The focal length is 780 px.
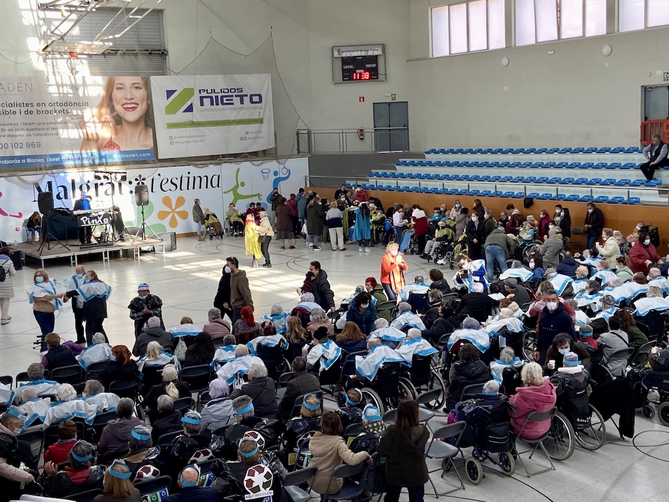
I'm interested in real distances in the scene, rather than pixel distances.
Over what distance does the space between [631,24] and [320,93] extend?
11.6 metres

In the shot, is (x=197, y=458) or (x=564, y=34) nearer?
(x=197, y=458)

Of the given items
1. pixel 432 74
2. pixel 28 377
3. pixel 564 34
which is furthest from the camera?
pixel 432 74

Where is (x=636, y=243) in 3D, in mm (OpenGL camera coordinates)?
(5528, 136, -14263)

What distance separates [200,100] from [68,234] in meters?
7.25

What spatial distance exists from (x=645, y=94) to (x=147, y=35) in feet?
52.9

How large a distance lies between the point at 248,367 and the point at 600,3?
18.4 meters

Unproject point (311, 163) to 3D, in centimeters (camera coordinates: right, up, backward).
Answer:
(-82, 320, -2844)

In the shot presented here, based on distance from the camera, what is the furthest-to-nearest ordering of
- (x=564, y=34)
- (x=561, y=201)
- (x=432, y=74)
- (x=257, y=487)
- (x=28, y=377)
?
(x=432, y=74) → (x=564, y=34) → (x=561, y=201) → (x=28, y=377) → (x=257, y=487)

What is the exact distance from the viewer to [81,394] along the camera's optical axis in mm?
8282

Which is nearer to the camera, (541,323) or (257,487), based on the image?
(257,487)

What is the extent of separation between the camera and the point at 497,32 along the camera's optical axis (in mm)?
25513

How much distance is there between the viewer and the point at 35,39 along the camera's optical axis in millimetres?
23894

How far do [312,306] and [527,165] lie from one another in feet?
45.2

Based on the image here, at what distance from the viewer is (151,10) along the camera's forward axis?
26565 mm

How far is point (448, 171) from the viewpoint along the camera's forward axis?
24.9m

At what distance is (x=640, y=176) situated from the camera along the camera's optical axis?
1951cm

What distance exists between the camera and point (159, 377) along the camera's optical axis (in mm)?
8915

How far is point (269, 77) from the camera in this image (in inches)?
1096

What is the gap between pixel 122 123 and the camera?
2524cm

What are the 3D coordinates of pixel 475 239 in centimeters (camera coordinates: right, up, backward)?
(320, 25, -1769)

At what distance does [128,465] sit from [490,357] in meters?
4.74

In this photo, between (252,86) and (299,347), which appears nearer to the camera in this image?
(299,347)
